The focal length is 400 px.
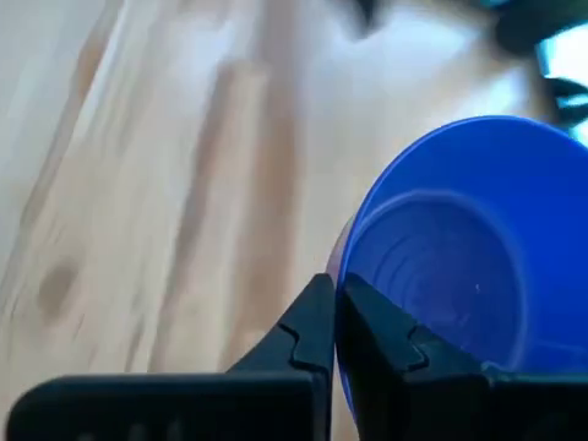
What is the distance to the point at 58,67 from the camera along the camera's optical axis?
291 millimetres

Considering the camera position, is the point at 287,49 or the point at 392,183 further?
the point at 287,49

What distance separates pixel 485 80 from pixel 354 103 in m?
0.192

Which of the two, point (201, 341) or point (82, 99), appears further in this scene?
point (82, 99)

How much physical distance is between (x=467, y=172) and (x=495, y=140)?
14 mm

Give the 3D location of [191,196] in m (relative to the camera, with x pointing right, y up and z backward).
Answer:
(-0.075, 0.017, -0.291)

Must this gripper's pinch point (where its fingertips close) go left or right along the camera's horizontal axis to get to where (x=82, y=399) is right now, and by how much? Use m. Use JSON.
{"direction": "left", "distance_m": 0.031}

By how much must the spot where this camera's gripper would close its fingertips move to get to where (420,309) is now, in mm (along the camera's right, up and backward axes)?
(34, -14, -34)

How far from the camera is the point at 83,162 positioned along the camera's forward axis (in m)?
0.274

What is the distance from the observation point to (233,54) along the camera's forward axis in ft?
1.145

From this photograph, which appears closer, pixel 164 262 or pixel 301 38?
pixel 164 262

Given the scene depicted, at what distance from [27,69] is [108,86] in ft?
0.175

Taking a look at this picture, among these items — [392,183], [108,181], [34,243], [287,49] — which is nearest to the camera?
[392,183]

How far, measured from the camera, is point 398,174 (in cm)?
13.3

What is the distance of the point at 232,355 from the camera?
0.262 m

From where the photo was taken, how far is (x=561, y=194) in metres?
0.143

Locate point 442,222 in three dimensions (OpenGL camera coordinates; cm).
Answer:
(5.6, -0.1, -14.7)

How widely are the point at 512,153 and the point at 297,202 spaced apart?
7.72 inches

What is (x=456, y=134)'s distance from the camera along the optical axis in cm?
12.8

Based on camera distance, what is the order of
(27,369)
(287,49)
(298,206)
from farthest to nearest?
1. (287,49)
2. (298,206)
3. (27,369)

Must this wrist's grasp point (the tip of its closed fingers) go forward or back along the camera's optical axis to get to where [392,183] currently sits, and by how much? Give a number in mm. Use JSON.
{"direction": "forward", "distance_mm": 25}

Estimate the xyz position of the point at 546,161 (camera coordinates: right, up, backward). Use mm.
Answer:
(90, 21, -138)

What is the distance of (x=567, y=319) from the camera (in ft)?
0.480

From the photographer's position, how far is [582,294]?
0.145 m

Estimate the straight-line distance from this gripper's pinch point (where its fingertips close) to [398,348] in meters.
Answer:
0.044

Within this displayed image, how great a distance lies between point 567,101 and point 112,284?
1.785 ft
